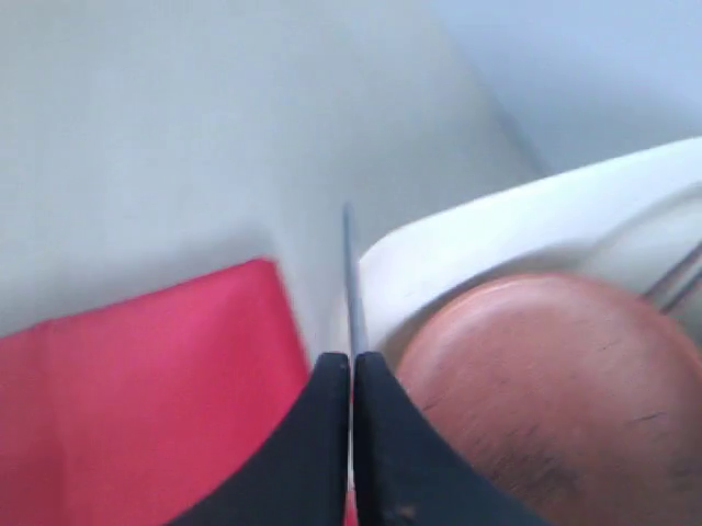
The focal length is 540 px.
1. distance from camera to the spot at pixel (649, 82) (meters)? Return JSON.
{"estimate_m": 0.332}
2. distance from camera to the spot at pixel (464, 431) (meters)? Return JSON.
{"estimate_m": 0.252}
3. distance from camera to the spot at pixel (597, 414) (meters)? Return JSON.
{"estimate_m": 0.251}
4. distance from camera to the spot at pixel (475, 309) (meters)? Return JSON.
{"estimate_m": 0.260}
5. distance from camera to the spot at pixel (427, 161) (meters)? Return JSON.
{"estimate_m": 0.447}
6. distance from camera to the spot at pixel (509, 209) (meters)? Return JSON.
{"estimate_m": 0.246}
